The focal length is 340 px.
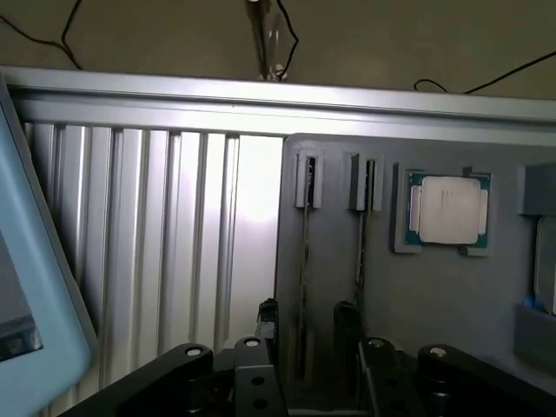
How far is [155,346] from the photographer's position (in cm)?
23.5

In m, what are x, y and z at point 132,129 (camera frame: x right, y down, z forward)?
(-0.099, -0.057, 0.233)

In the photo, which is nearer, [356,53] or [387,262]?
[387,262]

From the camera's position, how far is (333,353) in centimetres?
22.7

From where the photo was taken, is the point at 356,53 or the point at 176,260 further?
the point at 356,53

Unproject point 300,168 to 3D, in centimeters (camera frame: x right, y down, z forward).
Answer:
(1.4, -2.6, 20.4)

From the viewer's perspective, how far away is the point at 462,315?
22.7 cm

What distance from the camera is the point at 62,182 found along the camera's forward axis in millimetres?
236

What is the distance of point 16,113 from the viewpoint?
0.210m

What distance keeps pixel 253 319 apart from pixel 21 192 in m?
0.160

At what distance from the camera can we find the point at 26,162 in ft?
0.661

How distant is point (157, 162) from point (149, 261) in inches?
2.67

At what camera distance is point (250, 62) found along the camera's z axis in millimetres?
1084

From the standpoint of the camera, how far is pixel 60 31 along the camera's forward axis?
3.516 feet

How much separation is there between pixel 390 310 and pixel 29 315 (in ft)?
0.729

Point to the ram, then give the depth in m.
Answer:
(304, 252), 0.221 m

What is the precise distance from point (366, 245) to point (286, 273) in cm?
5.6
